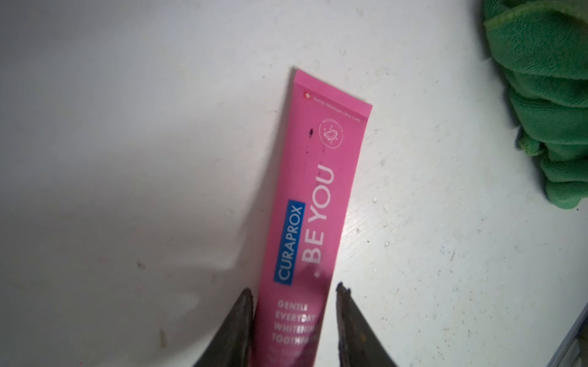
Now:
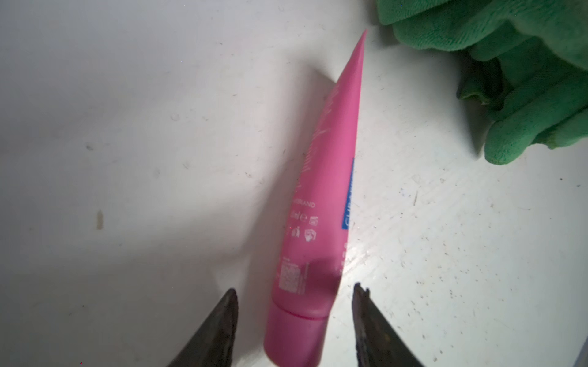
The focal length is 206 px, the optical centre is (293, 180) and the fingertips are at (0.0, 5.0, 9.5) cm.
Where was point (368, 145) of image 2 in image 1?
[418, 208]
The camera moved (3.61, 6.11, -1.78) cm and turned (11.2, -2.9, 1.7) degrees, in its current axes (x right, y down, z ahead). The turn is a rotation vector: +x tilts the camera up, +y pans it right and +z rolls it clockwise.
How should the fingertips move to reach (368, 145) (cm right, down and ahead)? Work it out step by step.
Same point in image 1: (418, 208)
Lens distortion: small
Corrected for the turn = (418, 208) rotated by (-11.2, 2.9, -1.7) degrees = (441, 248)
Parallax in y = 248 - 145 = 103 px
Pixels from centre = 248 - 180 = 68 px
Depth = (focal length * move down - pixels from centre * move ahead) / parallax = (206 * 6.11 - 68 * (-1.78)) / 103 = (1258.66 - (-121.04)) / 103 = 1379.7 / 103 = 13.4 cm
Right of the camera: about 4.9 cm
Down from the camera: about -2.1 cm
From the fingertips = (right, down, depth) - fingertips = (4.9, -2.1, 13.4) - (0.0, 5.0, 9.5) = (4.9, -7.1, 3.9) cm
Would closing now pinch that exact spot? no
